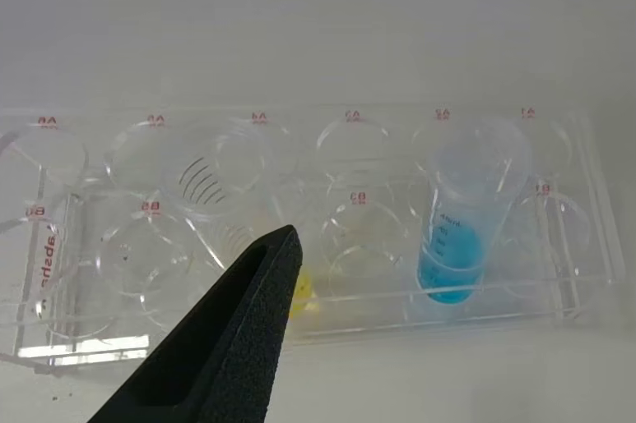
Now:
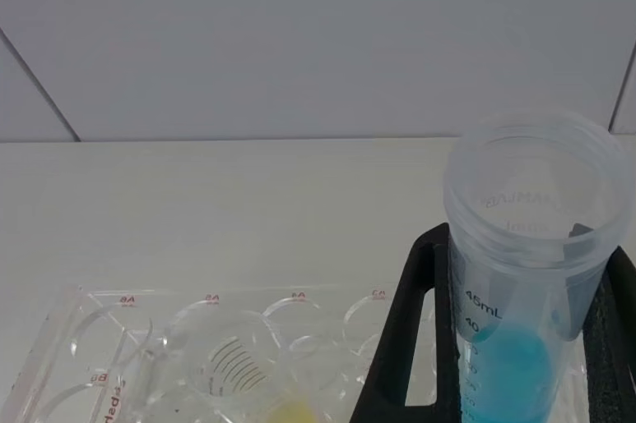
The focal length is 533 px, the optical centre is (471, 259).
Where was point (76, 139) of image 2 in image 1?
out of view
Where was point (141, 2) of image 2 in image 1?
out of view
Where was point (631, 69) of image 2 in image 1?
out of view
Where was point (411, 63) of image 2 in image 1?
out of view
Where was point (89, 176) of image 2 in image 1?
out of view
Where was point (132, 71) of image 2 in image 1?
out of view
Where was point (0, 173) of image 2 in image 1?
out of view
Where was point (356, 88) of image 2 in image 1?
out of view
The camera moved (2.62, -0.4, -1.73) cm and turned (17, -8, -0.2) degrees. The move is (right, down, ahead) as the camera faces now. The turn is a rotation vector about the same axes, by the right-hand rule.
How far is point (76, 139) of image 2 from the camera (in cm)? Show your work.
In image 1: out of view, so can't triangulate
Estimated depth ≈ 39.7 cm
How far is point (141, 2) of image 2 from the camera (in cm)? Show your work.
In image 1: out of view, so can't triangulate
Estimated depth ≈ 31.7 cm
